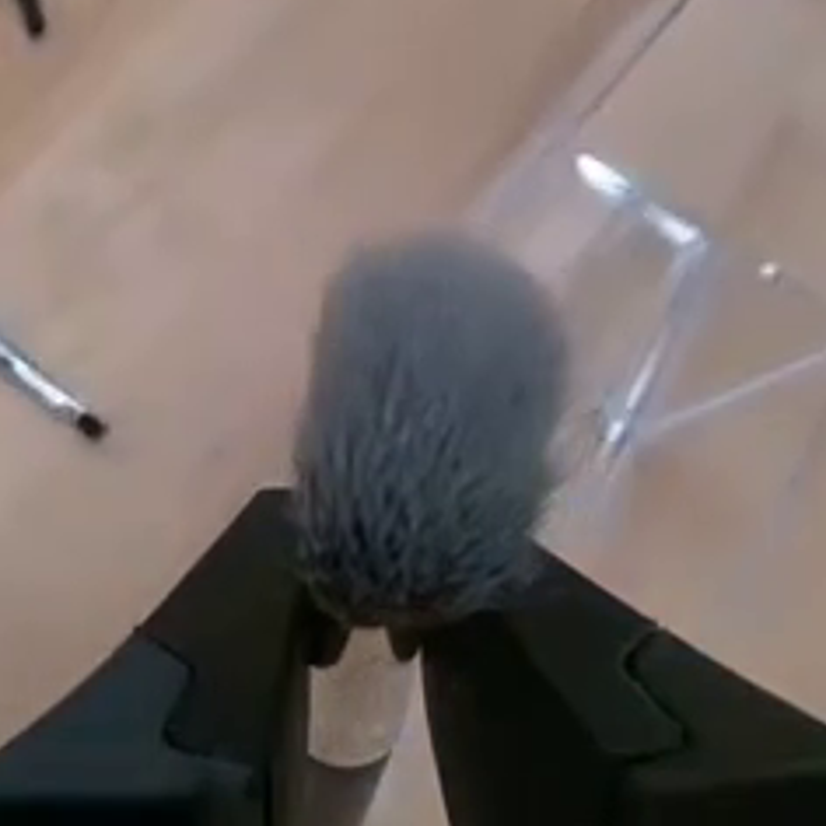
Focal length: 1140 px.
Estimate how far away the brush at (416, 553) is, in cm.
8.4
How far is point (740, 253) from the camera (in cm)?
28.6
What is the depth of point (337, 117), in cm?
27.7
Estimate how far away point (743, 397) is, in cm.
27.5
